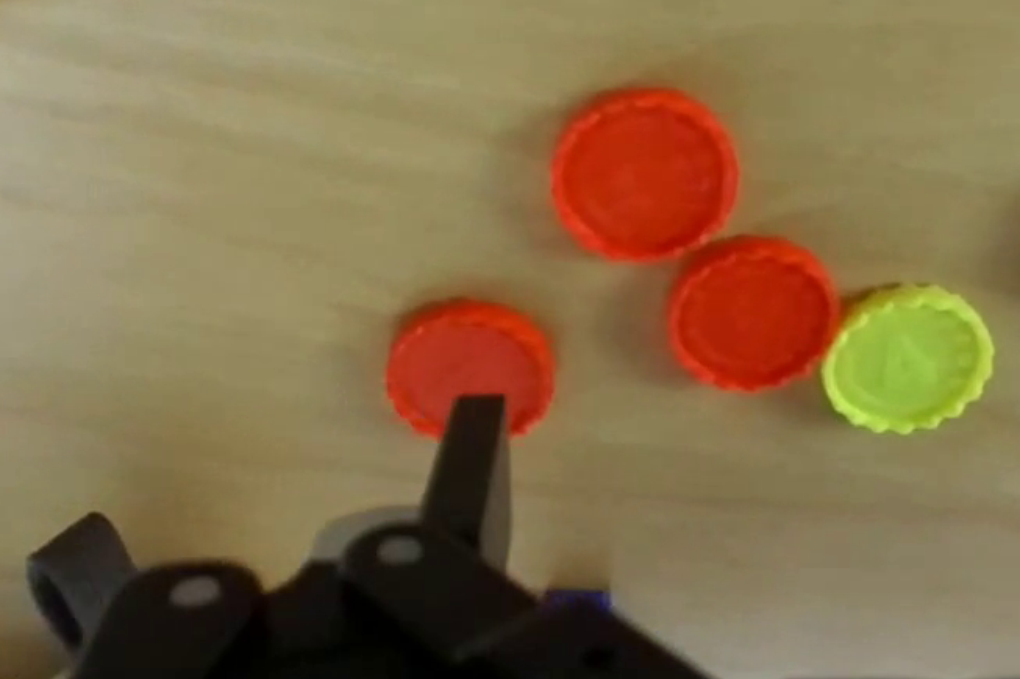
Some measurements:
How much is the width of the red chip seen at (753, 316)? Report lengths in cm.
My estimate is 3.2 centimetres.

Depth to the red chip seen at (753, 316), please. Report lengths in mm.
Roughly 211 millimetres.

